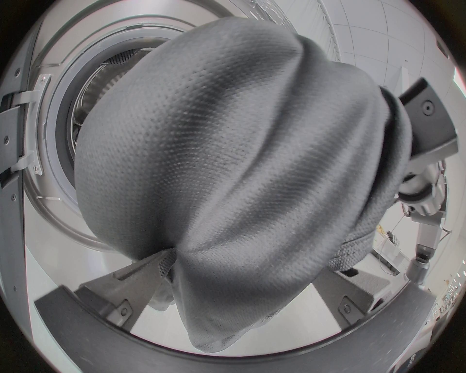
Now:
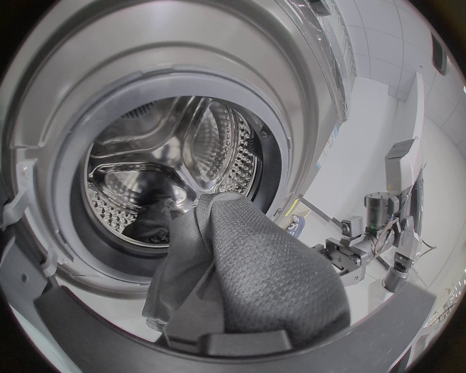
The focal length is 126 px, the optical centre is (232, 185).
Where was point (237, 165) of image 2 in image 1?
hidden
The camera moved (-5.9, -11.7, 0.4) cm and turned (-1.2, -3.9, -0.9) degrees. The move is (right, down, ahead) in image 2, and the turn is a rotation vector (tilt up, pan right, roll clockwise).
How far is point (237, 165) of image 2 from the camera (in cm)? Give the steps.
In image 1: hidden, so can't triangulate
Depth by eye ~ 48.3 cm
